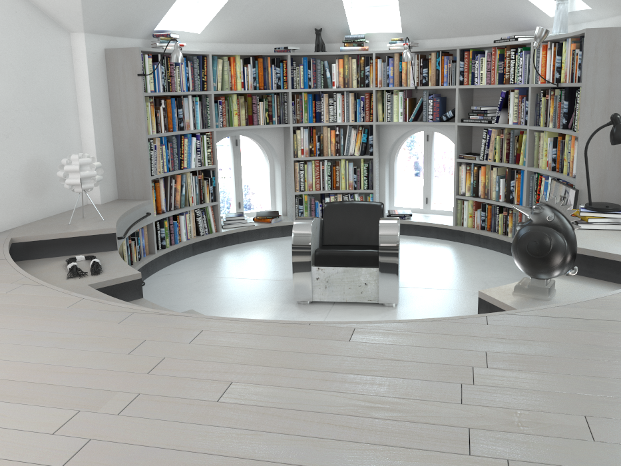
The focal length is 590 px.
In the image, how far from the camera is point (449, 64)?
6.02 meters

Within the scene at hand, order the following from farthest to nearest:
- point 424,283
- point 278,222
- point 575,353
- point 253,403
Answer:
point 278,222, point 424,283, point 575,353, point 253,403

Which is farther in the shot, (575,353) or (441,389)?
(575,353)

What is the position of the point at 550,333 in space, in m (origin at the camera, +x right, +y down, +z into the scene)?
(0.95, 0.40, 2.34)

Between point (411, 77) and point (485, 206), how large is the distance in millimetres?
1594

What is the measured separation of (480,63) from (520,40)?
0.49m

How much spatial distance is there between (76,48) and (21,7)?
0.62 meters

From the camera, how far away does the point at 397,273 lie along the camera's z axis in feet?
14.7

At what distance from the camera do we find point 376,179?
6.73m

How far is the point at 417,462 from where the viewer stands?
1575 mm

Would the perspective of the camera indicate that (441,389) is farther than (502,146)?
No

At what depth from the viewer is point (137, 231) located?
5.39m

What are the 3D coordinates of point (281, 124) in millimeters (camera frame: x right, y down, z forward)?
(-328, -1220, 6571)

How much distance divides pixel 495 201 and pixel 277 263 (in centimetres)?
228

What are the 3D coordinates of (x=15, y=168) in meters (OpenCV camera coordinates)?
(-2.20, -0.49, 4.44)

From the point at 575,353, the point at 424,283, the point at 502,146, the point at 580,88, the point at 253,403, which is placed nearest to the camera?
the point at 253,403

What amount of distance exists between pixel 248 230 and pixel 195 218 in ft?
2.22

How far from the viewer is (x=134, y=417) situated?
6.01 feet

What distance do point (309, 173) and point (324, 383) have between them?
4866 mm

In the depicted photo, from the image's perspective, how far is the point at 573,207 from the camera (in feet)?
14.8

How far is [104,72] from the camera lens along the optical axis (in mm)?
5245

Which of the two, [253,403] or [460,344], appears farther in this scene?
[460,344]

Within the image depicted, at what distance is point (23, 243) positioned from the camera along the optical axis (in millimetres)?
4186
